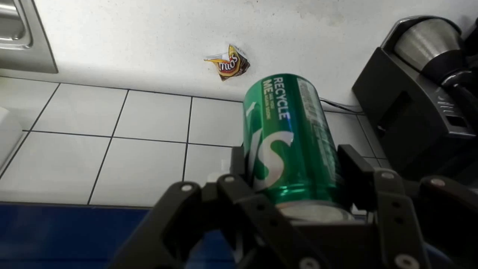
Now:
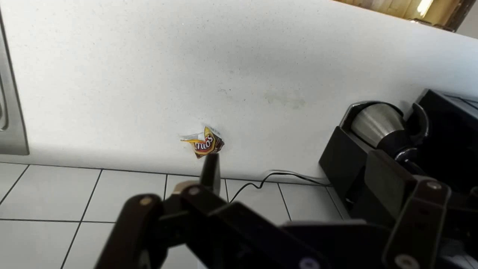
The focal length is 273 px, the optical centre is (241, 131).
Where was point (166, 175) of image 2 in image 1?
[191, 97]
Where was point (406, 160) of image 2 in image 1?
[455, 84]
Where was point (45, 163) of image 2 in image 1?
[74, 82]
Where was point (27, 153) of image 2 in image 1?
[56, 71]
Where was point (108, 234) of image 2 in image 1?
[137, 150]
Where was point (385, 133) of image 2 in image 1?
[435, 53]
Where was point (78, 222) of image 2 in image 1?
[110, 138]
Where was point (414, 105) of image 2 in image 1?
[477, 21]
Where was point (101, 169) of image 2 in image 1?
[127, 90]
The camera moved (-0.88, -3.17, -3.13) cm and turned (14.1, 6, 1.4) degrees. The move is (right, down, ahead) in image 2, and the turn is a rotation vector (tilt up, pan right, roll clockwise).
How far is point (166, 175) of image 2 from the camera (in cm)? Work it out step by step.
Match in image 1: (191, 97)
Lens distortion: small
With the camera's turn undone = (191, 97) rotated by (-14.1, -6, -1.4) degrees = (161, 166)
Disparity in y = 166 - 175 = -9 px, too small to triangulate
Depth by eye ≈ 92.4 cm
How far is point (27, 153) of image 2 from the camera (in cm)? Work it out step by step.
Match in image 1: (56, 71)
Lens distortion: small
With the camera's turn undone = (56, 71) rotated by (-14.1, -6, -1.4) degrees = (15, 142)
Disparity in x = 15 - 27 = -12 px
Pixels from centre = 15 - 241 = -226 px
Depth = (focal length * move right - pixels from centre * move ahead) / disparity = (273 * (-0.88) - (-226) * (-3.13)) / (-12) = (-240.24 - 707.38) / (-12) = -947.62 / (-12) = 79.0 cm
